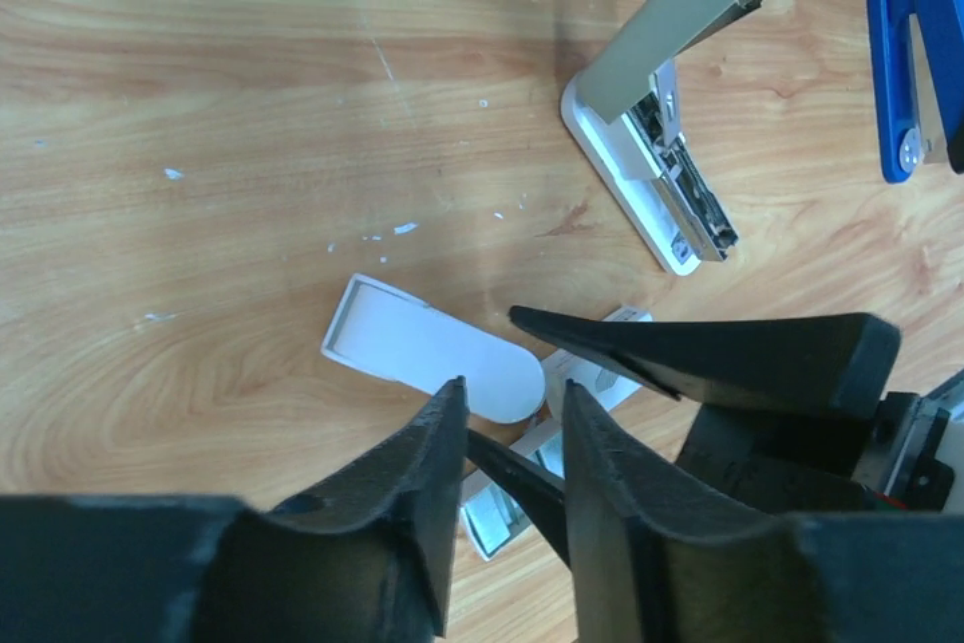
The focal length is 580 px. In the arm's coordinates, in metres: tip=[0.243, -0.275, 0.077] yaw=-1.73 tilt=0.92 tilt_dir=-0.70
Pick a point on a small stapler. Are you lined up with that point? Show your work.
Small stapler: at (940, 39)
Spot straight below the gripper: (485, 383)
Error right in the image: about 0.312 m
Error up in the image: about 0.158 m
Image right, in the arm's axes = (cos(yaw), sin(yaw)) = (cos(-1.73), sin(-1.73)) = (-0.159, -0.987)
Image up, in the arm's axes = (-sin(yaw), cos(yaw)) = (0.987, -0.159)
Move = error right * image right + error up * image up = 0.312 * (-0.159, -0.987) + 0.158 * (0.987, -0.159) = (0.106, -0.333) m
New position = tip + move = (0.243, -0.275) + (0.106, -0.333) = (0.349, -0.608) m
Length of the move = sqrt(0.106^2 + (-0.333)^2) = 0.349 m
Lined up (within 0.02 m)? 0.349 >= 0.02, so no
